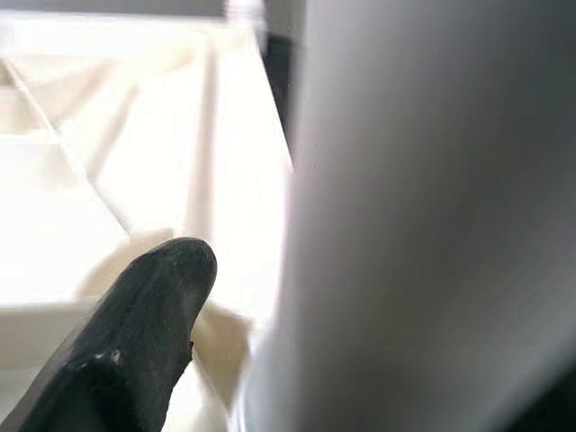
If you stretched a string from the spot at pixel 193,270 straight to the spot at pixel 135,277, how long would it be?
1.8cm.
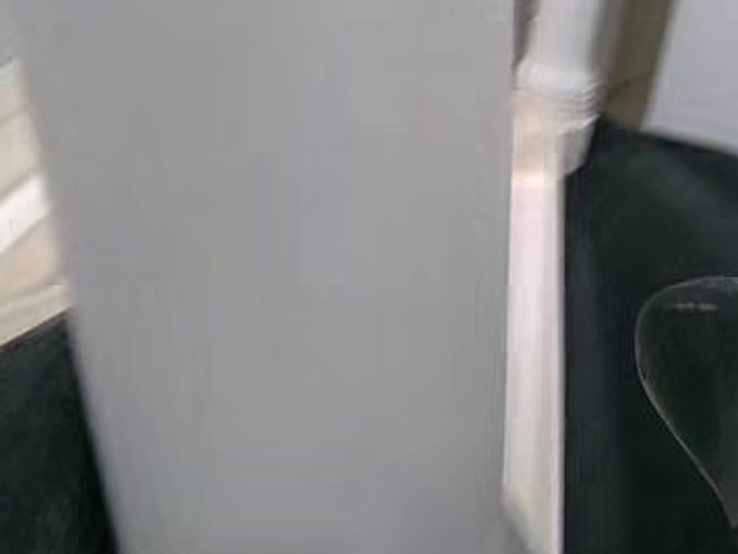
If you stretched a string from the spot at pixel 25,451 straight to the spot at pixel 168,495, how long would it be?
1.3cm.
